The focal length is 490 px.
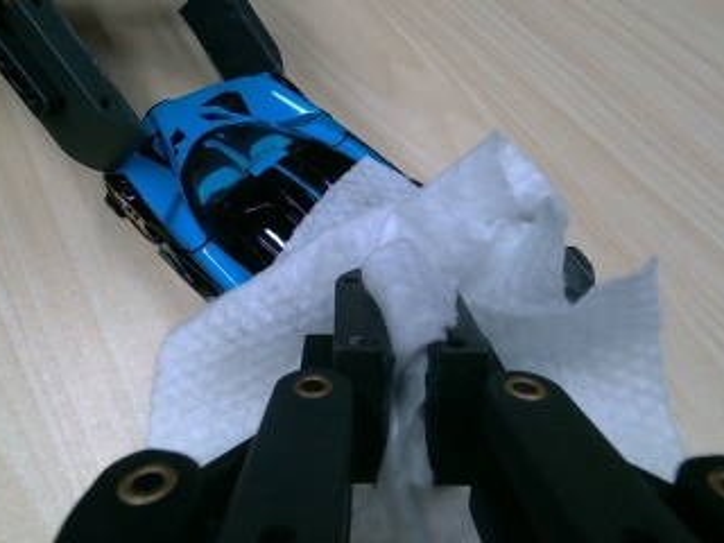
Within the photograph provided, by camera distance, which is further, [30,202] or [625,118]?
[625,118]

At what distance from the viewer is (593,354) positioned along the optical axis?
121 mm

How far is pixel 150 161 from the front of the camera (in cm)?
14.3

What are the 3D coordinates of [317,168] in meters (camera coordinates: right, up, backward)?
(-0.012, 0.028, -0.134)

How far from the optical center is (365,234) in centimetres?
11.3

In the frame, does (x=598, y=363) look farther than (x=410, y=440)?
Yes

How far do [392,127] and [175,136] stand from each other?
8.0cm

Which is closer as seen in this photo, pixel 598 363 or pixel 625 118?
pixel 598 363

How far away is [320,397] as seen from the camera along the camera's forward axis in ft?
0.219

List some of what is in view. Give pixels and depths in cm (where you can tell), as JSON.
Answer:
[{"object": "crumpled white wipe", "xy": [496, 227]}, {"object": "car", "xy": [227, 159], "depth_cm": 14.4}]

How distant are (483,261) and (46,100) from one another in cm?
11.3

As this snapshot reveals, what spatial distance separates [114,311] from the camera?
14.2 centimetres

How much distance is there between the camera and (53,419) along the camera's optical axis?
12.5 cm

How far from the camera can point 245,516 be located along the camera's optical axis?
0.047m

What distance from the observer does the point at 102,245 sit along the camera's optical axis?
0.503 feet

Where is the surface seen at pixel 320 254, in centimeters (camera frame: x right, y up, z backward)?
(-1.0, 0.4, -11.2)

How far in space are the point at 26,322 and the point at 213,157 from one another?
0.073 metres

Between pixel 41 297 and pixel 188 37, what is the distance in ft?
0.424
